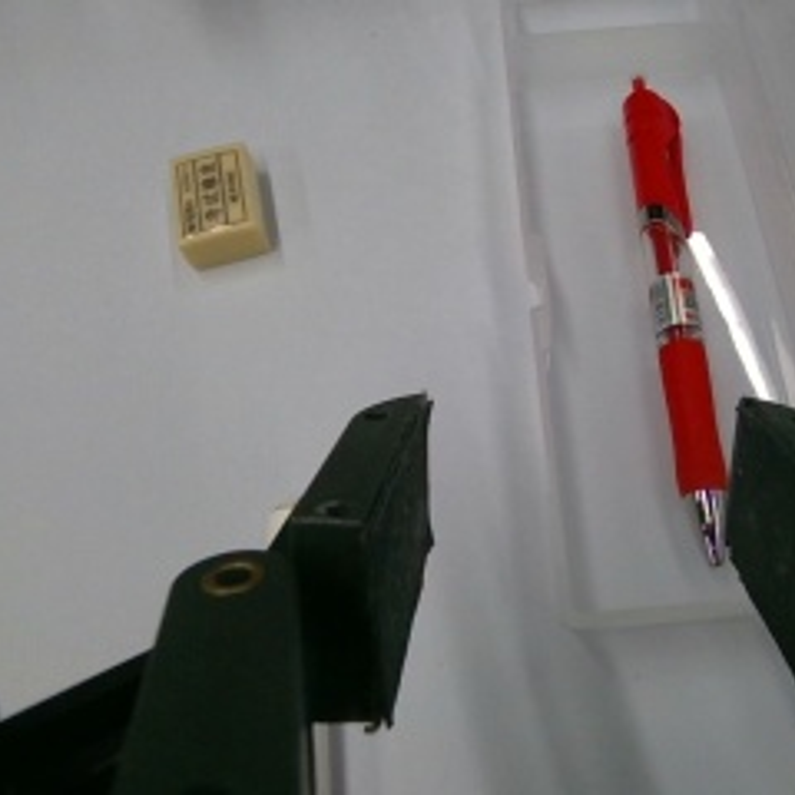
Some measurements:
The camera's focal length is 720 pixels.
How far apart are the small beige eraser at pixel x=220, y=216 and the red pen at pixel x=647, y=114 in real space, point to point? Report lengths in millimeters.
126 mm.
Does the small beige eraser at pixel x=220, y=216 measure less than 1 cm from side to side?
No.
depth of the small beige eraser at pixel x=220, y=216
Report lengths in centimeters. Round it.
20 cm.
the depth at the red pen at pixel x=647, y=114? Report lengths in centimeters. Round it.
21 cm.
